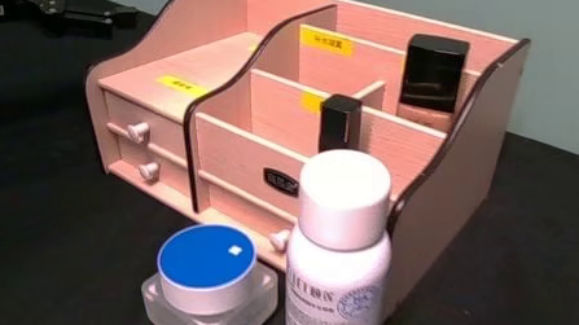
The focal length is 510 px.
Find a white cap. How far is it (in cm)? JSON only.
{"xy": [343, 184], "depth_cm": 19.2}
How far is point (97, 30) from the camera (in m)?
0.430
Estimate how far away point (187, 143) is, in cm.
35.6
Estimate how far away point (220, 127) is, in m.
0.335
